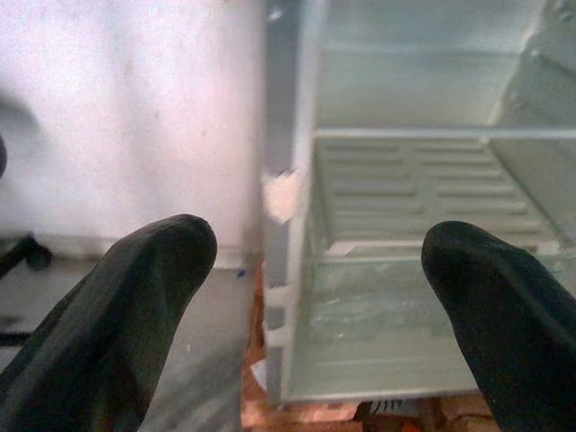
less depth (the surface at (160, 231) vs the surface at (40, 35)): The surface at (160, 231).
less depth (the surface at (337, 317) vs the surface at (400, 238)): The surface at (400, 238).
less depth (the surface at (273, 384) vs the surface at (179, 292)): The surface at (179, 292).
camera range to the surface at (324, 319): 58.3 cm.
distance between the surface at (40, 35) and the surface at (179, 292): 73.2 cm.
